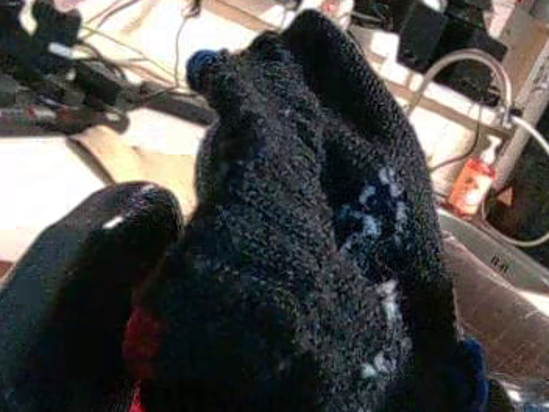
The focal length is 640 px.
Tell me how far into the scene the spot at pixel [506, 169] sits, measured from the camera. Answer in inches. Answer in a sentence.
Answer:
It's roughly 48.3 inches from the lens.
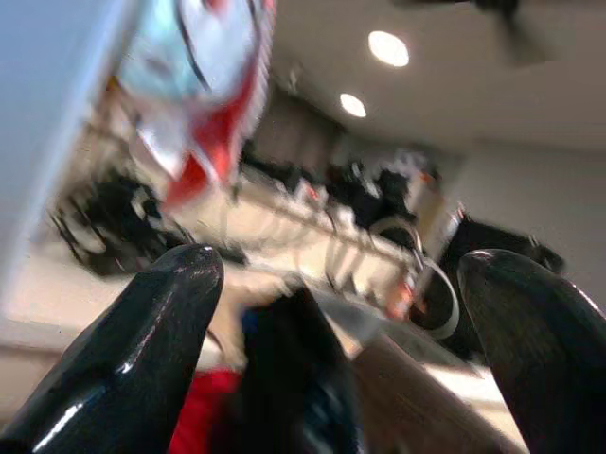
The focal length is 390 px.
Tell me how far into the scene the spot at pixel [183, 383] sits, measured from the camera. Answer in inches. Answer in a sentence.
Answer:
It's roughly 3.0 inches from the lens.
